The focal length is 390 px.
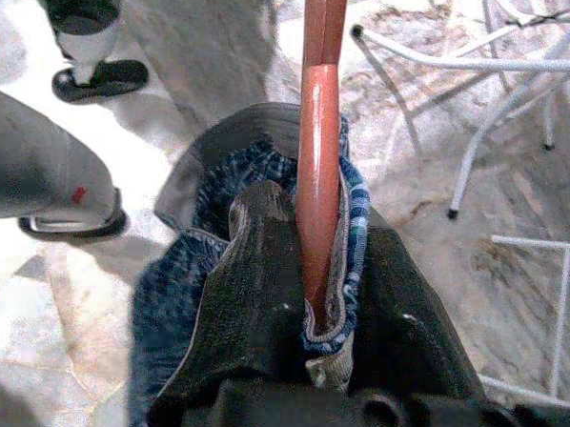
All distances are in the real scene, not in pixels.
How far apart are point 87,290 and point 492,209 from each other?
108.1 centimetres

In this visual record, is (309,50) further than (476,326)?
No

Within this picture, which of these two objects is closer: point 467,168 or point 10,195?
point 10,195

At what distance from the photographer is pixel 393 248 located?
0.069 metres

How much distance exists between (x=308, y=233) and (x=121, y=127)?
81.4 cm

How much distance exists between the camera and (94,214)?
0.392m

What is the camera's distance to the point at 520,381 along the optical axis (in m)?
1.137

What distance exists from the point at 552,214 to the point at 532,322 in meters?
0.345

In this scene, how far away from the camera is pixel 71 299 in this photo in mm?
742

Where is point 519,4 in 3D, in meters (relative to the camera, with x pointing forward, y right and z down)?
(1.232, 0.749, -0.671)

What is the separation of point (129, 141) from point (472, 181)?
0.926 meters

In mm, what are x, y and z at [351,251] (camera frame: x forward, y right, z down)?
(67, 11, 7)

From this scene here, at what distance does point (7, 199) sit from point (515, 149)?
130.7cm

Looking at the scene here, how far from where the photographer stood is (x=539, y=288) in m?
1.187

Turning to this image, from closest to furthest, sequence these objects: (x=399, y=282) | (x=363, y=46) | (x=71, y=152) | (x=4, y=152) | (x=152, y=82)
(x=399, y=282)
(x=4, y=152)
(x=71, y=152)
(x=152, y=82)
(x=363, y=46)

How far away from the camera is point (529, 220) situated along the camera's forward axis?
1191 mm

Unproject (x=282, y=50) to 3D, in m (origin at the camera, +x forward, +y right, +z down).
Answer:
(0.932, -0.007, -0.399)

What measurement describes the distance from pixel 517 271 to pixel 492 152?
360 millimetres

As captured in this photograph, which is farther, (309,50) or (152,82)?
(152,82)

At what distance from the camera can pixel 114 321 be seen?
30.28 inches

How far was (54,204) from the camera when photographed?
30.4 centimetres

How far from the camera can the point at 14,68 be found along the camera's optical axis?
2.391 ft

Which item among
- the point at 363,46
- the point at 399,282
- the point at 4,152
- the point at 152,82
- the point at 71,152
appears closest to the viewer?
the point at 399,282
